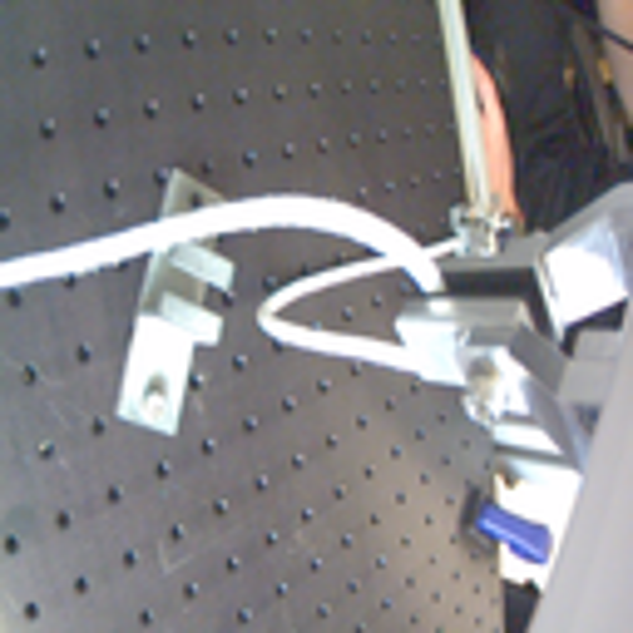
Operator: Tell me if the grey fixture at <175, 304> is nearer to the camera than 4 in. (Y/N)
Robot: N
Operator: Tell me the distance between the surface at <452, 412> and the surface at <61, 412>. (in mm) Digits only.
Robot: 269
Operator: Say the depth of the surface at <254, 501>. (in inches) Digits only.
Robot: 10.4
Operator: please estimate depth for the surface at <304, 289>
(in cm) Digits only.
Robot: 27.6
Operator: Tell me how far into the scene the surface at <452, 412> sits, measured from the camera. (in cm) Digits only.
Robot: 37.0
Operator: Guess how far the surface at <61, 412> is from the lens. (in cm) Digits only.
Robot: 20.5
